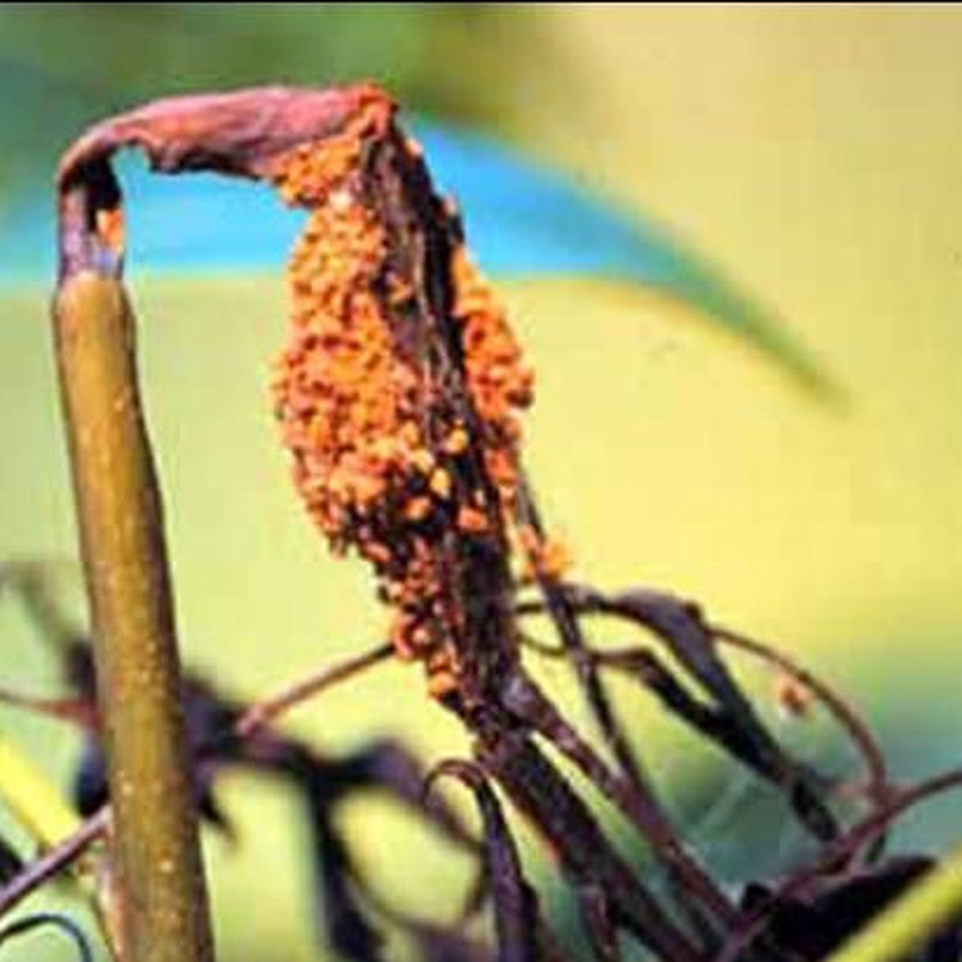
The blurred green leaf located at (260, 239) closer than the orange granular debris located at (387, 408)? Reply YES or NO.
NO
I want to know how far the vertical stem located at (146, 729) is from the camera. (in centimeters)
33.2 cm
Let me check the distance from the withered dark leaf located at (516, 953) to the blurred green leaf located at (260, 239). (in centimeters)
16.4 cm
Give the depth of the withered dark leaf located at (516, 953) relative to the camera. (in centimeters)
33.8 cm
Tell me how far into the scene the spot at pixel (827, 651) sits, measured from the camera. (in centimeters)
58.5 cm
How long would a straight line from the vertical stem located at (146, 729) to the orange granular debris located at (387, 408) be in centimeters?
3.0 cm
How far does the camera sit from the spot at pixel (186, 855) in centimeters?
33.5 cm
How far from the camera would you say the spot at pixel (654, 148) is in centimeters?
66.2 cm
